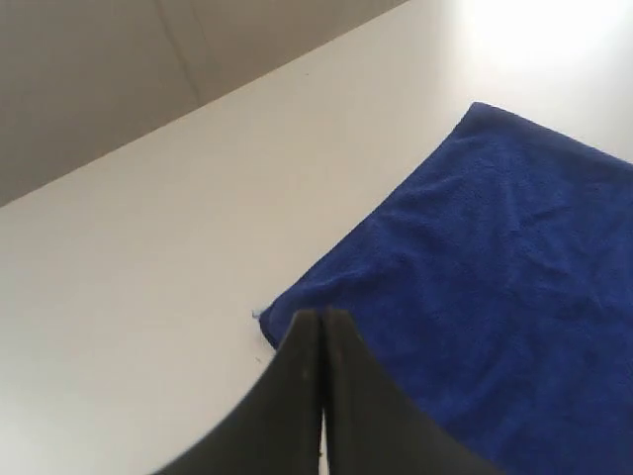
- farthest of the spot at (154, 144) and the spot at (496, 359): The spot at (154, 144).
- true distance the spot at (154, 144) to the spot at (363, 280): 36 cm.
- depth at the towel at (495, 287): 39 cm.
